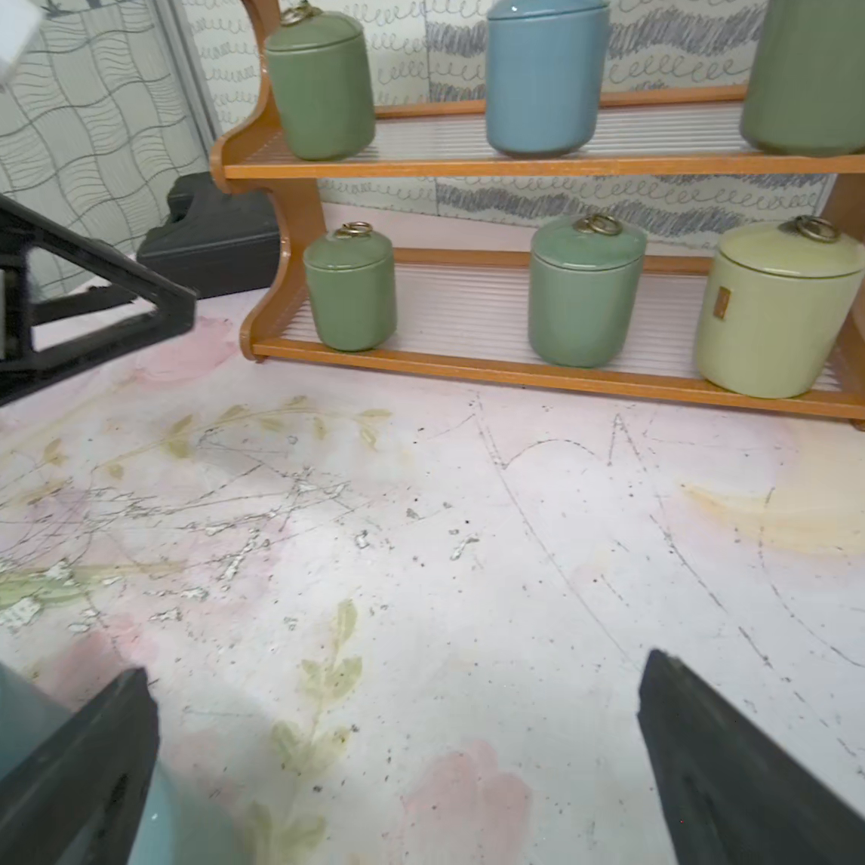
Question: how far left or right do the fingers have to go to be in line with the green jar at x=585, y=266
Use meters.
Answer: 0.128 m right

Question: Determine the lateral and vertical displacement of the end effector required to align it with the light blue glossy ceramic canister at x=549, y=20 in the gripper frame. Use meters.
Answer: 0.086 m right, 0.140 m up

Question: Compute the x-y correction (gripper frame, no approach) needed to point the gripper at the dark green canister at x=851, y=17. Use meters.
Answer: 0.220 m right, 0.134 m up

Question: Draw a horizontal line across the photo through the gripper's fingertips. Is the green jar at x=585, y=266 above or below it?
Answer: above

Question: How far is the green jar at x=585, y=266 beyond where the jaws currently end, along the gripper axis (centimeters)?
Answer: 28.9 cm

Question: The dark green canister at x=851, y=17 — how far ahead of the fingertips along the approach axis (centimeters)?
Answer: 23.7 cm

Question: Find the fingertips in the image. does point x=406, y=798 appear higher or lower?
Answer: lower

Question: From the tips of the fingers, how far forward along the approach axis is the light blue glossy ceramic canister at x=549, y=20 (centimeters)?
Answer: 28.9 cm

